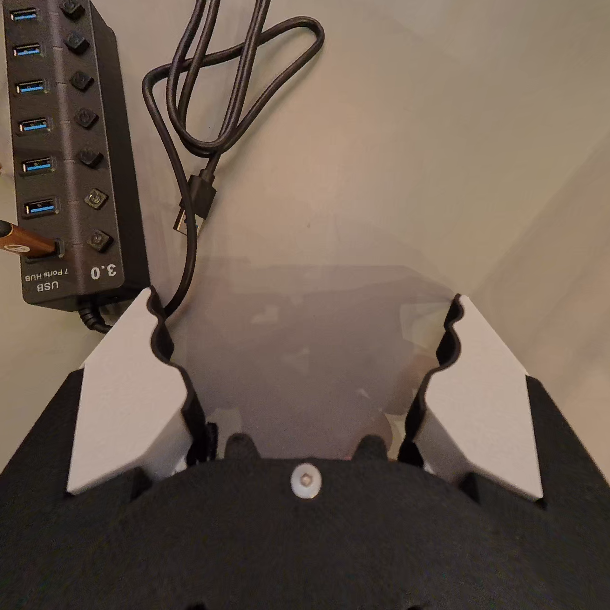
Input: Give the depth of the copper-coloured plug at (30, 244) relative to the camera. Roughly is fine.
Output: 0.10 metres.
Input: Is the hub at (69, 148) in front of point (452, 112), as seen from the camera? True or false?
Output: True.
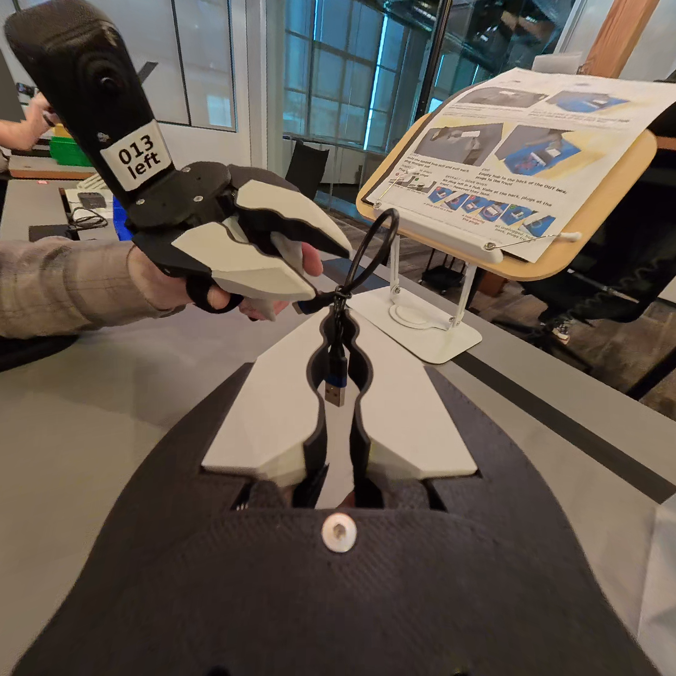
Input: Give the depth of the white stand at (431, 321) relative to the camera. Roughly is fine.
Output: 0.52 metres.
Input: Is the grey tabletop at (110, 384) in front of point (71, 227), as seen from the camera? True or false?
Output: True.
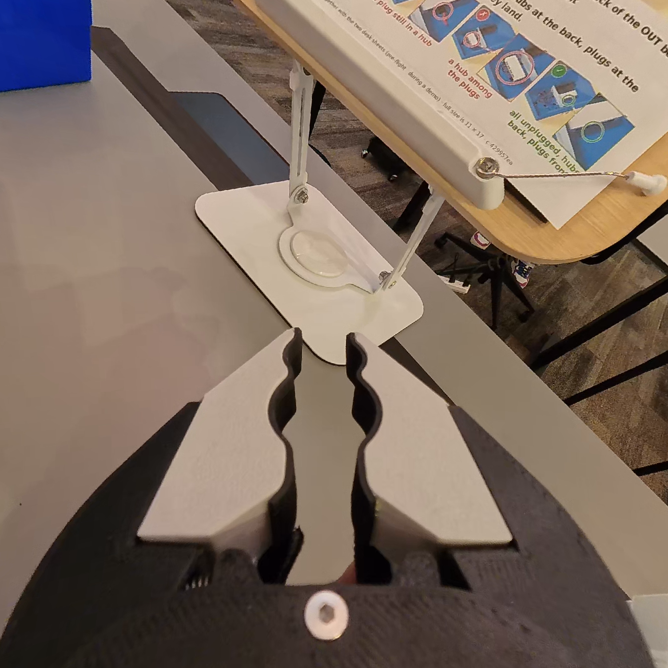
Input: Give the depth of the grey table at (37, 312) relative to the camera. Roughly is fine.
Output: 0.24 metres.
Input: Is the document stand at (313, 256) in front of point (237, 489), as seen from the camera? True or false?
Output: False.
